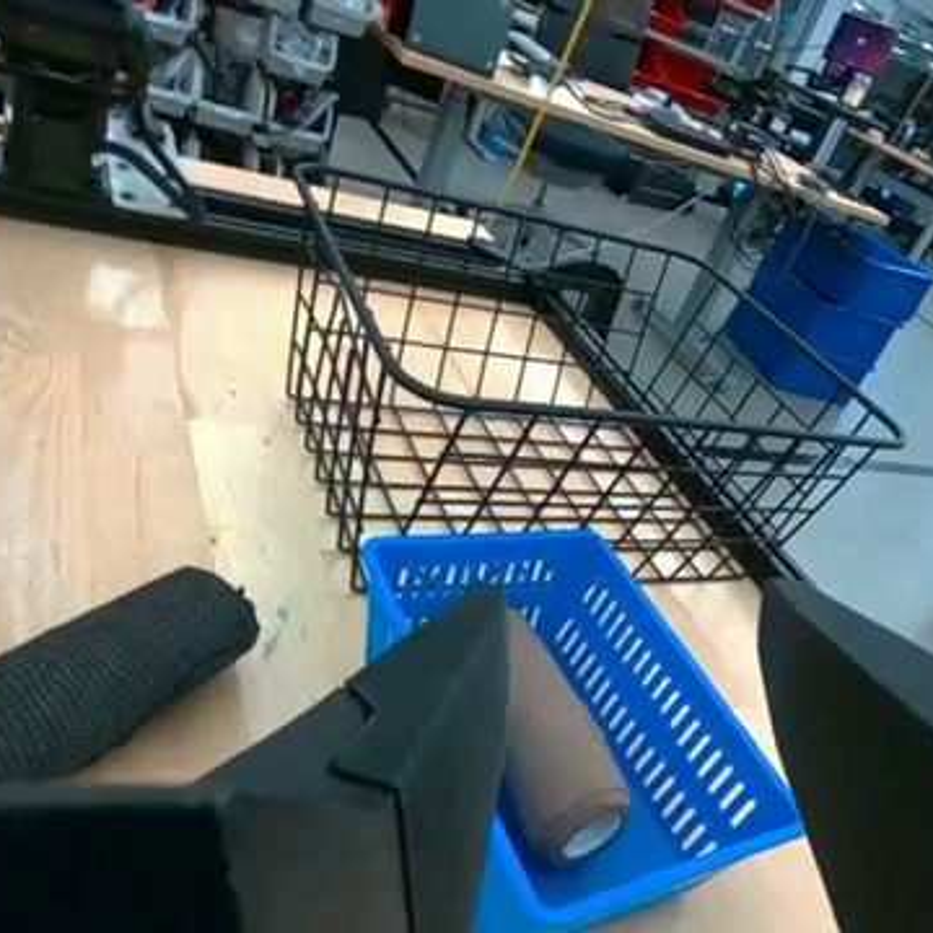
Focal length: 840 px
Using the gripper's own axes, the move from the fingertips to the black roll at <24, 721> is 16.2 centimetres to the left, 9.6 centimetres down and 10.1 centimetres forward.
